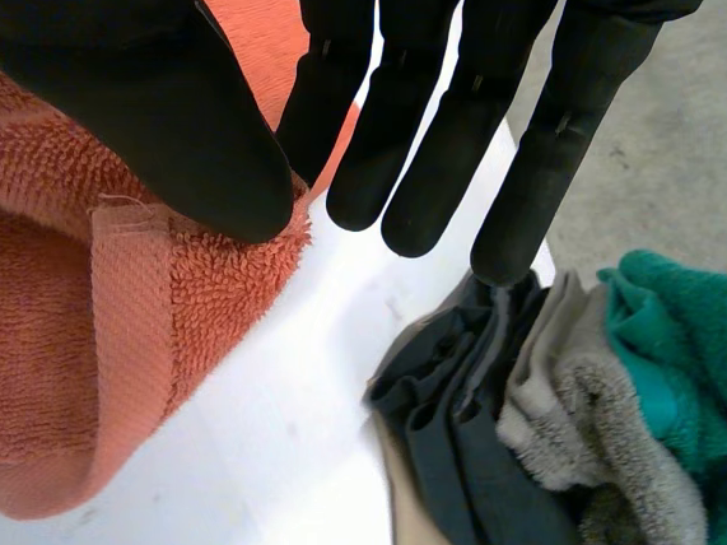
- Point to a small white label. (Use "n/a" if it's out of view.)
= n/a
- Does this frame include the dark cloth?
= Yes
- Find the depth of the point at 467,474. In cm, please. Leave out the unit.
= 25.5
